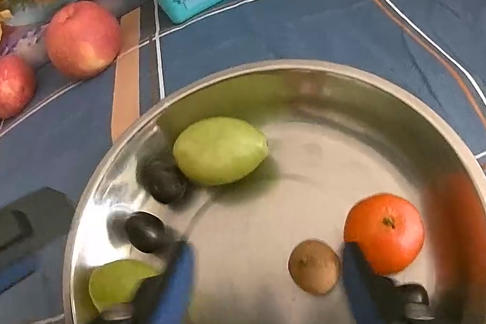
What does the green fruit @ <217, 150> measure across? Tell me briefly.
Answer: Edge to edge, the green fruit @ <217, 150> spans 5.1 cm.
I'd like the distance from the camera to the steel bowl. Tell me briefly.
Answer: The steel bowl has a depth from the camera of 18.5 cm.
